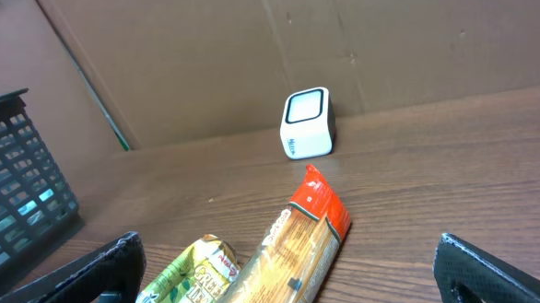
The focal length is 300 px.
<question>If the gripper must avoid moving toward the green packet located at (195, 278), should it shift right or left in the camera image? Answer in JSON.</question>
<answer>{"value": "right"}</answer>
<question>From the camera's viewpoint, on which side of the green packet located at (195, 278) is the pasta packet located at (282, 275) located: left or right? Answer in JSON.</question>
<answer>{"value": "right"}</answer>
